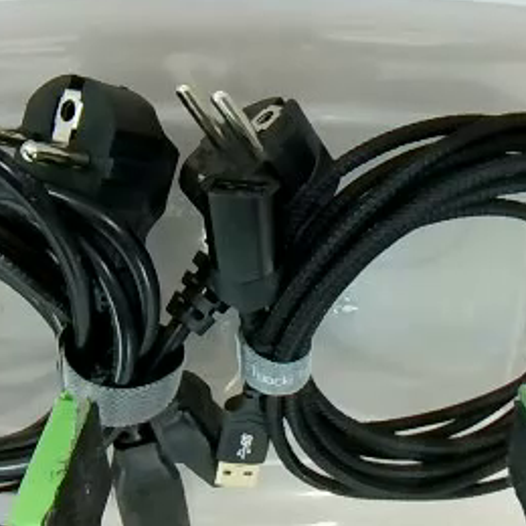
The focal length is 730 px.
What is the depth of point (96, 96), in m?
0.166
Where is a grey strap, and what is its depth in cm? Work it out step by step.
Location: (268, 377)
Opposite edges: (239, 361), (308, 380)
Size in the image = √((308 − 239)² + (380 − 361)²) = 72 px
True size ≈ 1.8 cm
Distance = focal length × true size ÷ size in the image = 730 × 1.8 ÷ 72 = 18.2 cm
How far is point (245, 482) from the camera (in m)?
0.203
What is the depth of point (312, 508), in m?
0.269
